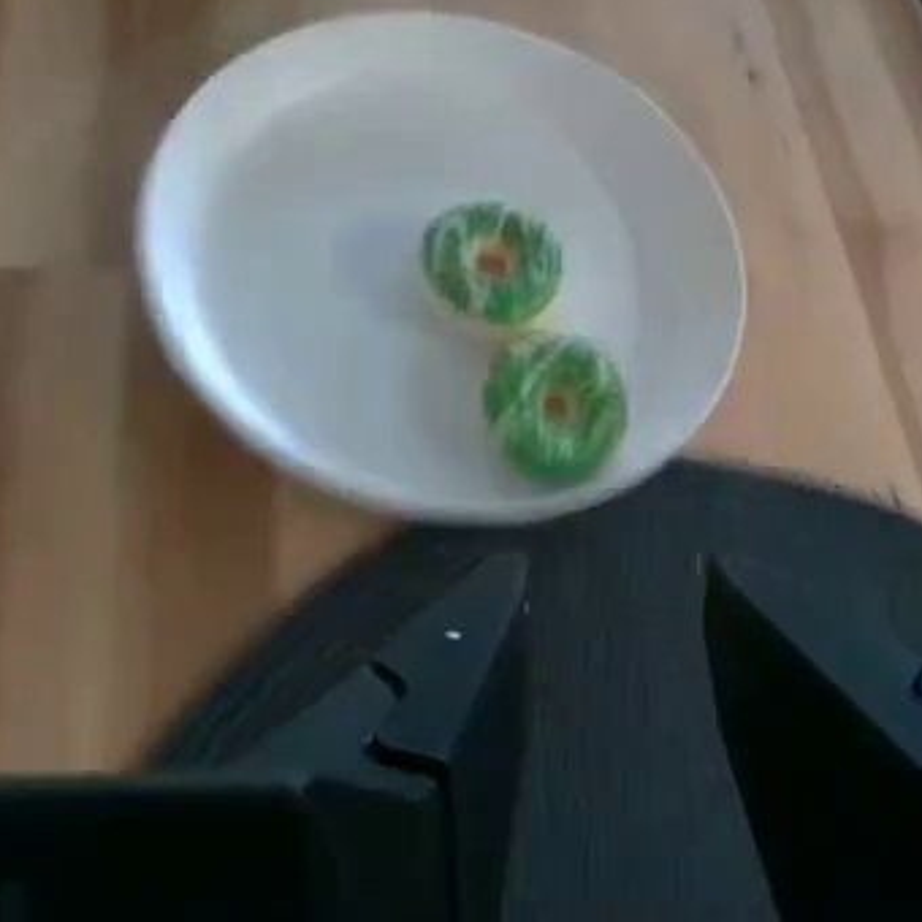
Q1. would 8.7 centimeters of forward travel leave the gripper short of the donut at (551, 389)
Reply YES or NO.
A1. YES

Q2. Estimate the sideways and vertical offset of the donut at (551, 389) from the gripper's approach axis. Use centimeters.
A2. Move the gripper 0.9 centimeters left and 2.6 centimeters down.

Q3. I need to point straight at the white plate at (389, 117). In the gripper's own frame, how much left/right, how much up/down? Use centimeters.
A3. You'd move 6.8 centimeters left and 5.3 centimeters up.

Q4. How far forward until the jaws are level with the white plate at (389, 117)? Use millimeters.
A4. 244 millimeters or so.

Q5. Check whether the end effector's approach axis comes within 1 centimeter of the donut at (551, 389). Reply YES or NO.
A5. NO

